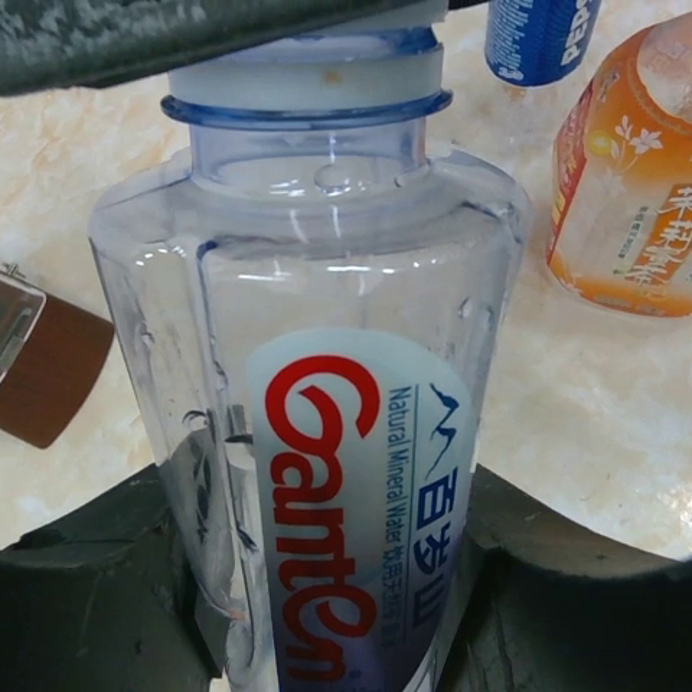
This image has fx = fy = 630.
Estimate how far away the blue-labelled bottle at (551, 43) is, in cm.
32.1
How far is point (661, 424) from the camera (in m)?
0.335
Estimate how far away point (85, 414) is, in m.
0.399
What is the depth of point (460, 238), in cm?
6.3
